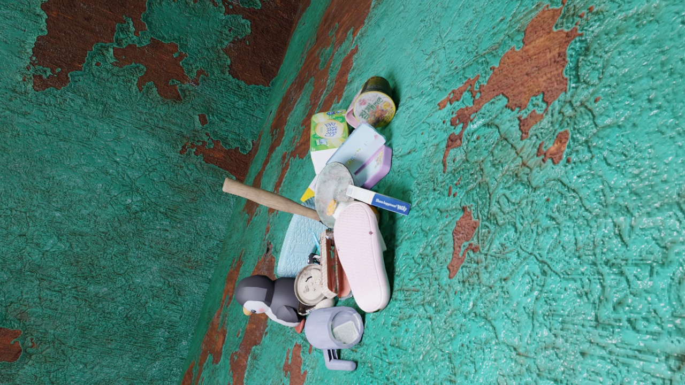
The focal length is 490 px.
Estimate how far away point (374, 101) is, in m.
1.133
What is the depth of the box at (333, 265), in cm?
109.2
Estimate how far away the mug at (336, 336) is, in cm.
96.2
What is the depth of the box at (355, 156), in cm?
116.8
